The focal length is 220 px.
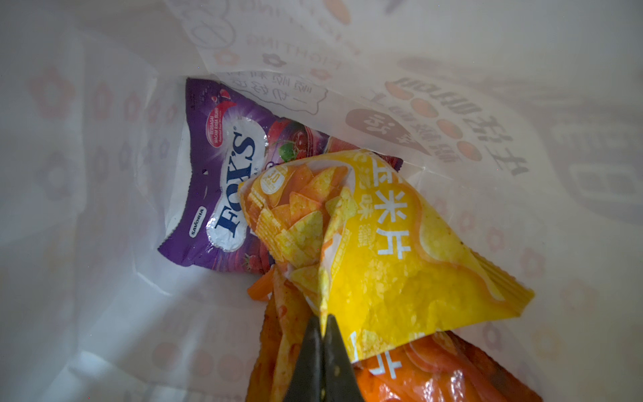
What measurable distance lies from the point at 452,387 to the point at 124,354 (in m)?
0.173

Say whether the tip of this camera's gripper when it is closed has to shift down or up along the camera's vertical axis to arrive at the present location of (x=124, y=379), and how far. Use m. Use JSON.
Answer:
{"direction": "down", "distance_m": 0.045}

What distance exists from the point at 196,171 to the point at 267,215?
0.090 metres

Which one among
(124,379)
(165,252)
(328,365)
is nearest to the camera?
(328,365)

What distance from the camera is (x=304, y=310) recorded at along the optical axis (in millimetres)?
98

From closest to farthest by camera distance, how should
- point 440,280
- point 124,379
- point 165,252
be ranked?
point 440,280, point 124,379, point 165,252

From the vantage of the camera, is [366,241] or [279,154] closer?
[366,241]

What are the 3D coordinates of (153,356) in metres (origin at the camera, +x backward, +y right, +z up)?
(-0.136, -0.100, -0.090)

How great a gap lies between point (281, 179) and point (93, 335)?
14.2 cm

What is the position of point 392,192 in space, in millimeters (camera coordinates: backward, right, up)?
(-104, 33, 2)

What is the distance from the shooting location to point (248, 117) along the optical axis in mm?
155

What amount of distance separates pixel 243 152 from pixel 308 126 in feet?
0.165

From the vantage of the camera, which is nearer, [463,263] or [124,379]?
[463,263]

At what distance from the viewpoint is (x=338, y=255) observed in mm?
92

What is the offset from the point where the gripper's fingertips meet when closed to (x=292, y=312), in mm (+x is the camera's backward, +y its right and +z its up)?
(-4, -11, 4)

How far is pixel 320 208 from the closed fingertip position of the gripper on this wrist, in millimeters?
46

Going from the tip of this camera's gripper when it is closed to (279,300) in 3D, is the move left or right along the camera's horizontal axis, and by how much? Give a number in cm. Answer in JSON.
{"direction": "left", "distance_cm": 1.8}

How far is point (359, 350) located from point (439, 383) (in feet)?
0.120

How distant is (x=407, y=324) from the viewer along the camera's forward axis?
3.45 inches

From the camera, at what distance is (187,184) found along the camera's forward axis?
173mm

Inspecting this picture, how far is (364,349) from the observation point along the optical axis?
3.35 inches

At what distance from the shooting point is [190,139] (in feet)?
0.538

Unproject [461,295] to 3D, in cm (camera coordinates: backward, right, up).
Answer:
(-9.0, 5.6, -3.7)

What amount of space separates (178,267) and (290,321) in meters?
0.120

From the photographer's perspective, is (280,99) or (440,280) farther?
(280,99)

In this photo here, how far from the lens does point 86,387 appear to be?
0.119 meters

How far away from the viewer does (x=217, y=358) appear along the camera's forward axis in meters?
0.146
